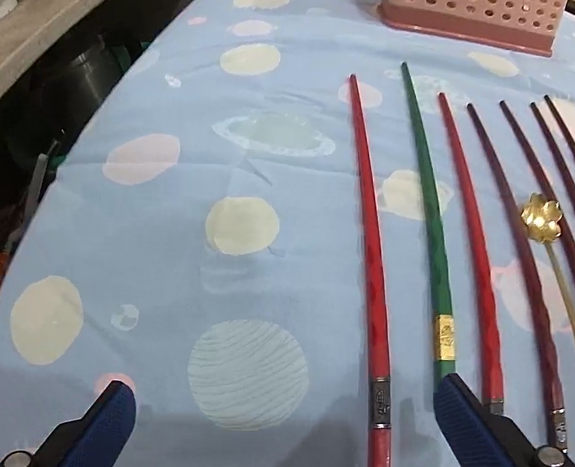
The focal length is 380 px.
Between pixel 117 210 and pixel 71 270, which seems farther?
pixel 117 210

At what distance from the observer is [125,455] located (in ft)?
0.39

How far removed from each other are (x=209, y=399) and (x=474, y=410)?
0.10 meters

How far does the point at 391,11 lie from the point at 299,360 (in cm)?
31.0

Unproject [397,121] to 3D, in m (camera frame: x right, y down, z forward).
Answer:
(0.068, -0.071, 0.220)

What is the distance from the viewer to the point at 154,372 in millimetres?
140

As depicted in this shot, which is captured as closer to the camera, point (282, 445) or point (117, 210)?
point (282, 445)

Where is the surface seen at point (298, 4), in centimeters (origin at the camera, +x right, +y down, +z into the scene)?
(1.1, -23.4, 33.3)

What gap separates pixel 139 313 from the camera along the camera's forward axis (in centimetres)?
15.5

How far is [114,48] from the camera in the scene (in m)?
0.51

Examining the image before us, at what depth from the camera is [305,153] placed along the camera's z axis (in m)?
0.20

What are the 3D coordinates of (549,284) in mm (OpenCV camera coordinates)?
(132, 22, 156)

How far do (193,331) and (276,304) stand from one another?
37 mm

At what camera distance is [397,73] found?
0.830 ft

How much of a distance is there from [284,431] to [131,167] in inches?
6.50

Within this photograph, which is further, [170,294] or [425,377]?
[170,294]

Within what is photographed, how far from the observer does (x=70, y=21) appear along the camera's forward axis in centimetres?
23.8

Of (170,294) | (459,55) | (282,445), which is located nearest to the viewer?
(282,445)

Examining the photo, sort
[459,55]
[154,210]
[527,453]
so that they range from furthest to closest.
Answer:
[459,55] → [154,210] → [527,453]

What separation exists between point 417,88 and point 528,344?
183 millimetres

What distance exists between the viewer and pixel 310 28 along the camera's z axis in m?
0.30

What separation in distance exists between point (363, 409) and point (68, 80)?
1.716ft

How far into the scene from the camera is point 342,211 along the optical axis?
182 millimetres
